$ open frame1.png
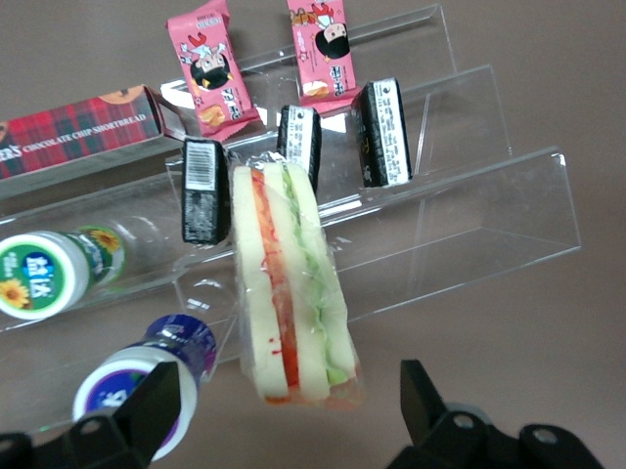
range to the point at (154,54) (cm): 38.5
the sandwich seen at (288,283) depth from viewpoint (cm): 19.2
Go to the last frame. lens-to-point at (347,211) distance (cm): 39.7
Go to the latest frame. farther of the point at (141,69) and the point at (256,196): point at (141,69)
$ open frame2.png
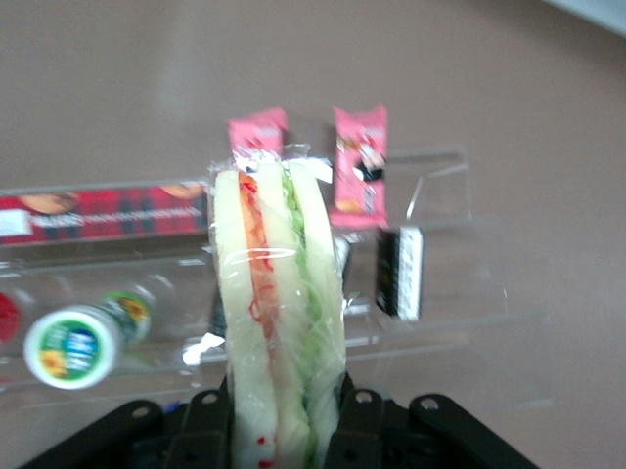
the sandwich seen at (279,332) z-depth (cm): 11.9
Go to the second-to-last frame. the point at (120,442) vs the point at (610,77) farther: point at (610,77)
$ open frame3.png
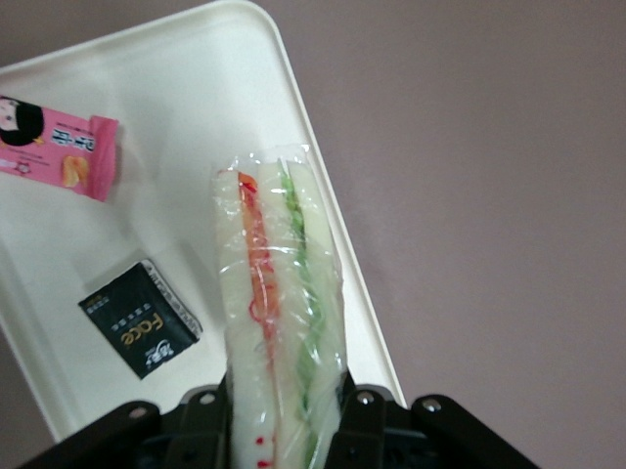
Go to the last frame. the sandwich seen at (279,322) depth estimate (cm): 11.9
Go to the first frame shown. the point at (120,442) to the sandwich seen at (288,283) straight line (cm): 11.0
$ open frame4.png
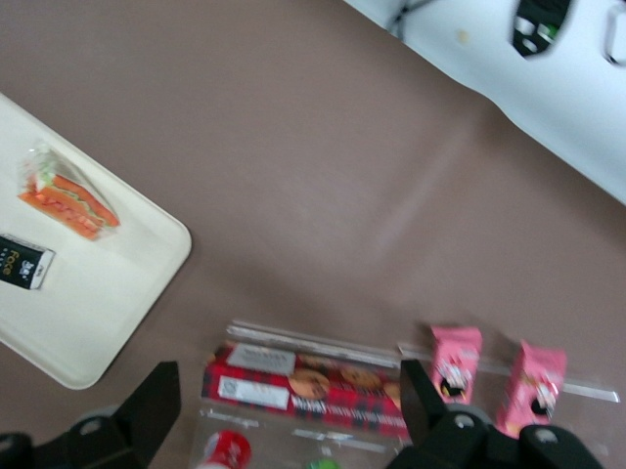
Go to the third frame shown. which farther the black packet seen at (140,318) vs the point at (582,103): point at (582,103)
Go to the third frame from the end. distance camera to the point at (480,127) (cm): 45.8
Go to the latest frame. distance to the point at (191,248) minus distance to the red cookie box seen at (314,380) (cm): 10.2
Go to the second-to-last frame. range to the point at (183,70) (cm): 29.1
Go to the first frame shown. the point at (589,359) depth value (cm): 44.1
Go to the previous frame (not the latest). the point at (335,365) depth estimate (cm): 11.7
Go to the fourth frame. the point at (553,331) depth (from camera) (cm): 51.5
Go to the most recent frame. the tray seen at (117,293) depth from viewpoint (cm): 50.7
